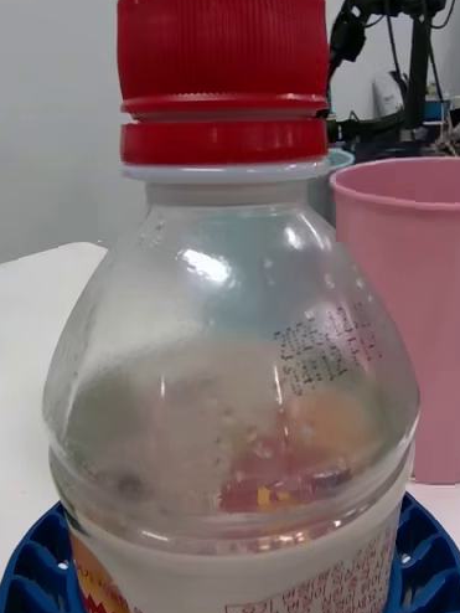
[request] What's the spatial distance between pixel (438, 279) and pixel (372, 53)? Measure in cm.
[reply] 234.3 centimeters
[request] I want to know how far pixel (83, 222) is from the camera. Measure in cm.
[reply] 156.8 centimeters
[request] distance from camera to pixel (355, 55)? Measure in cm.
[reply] 98.2 centimeters
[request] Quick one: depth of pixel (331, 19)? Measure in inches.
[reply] 81.0 inches
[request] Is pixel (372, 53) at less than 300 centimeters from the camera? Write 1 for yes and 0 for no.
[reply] 1
